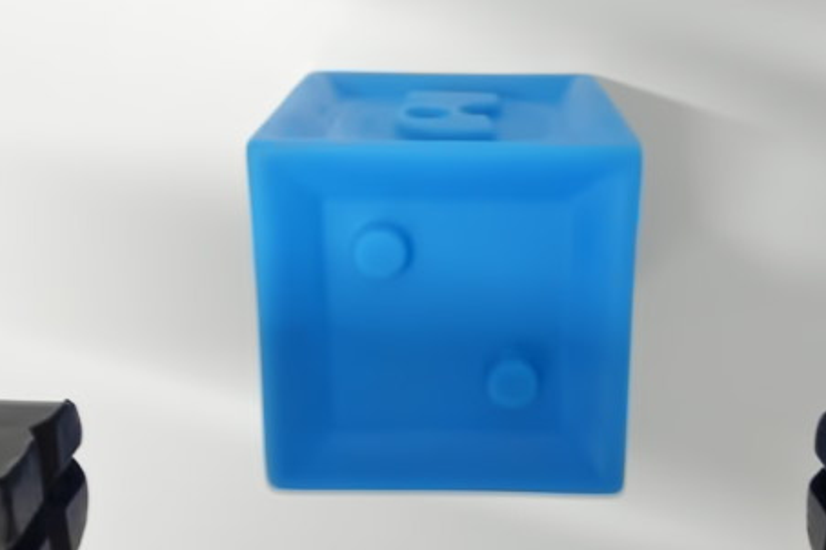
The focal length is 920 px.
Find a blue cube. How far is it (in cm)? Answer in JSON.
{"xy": [443, 217], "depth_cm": 12.7}
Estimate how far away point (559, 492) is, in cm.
13.7
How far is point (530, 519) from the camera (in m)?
0.20
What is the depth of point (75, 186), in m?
0.18
